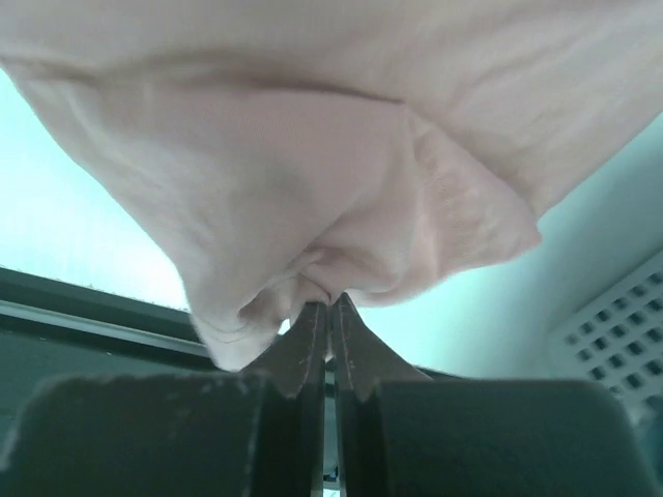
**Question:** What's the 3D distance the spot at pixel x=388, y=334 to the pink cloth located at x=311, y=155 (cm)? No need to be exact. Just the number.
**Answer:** 13

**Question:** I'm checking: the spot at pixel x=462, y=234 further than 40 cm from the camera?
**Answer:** no

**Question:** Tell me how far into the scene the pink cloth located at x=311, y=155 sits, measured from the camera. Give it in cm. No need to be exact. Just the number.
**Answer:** 15

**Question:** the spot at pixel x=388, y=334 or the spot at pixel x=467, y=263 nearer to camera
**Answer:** spot at pixel x=467, y=263

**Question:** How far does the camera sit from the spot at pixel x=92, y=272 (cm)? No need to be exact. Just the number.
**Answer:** 19

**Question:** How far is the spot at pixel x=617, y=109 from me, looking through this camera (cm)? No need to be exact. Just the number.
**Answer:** 17

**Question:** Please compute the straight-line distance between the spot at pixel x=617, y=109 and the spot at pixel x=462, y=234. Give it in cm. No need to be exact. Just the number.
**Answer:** 9

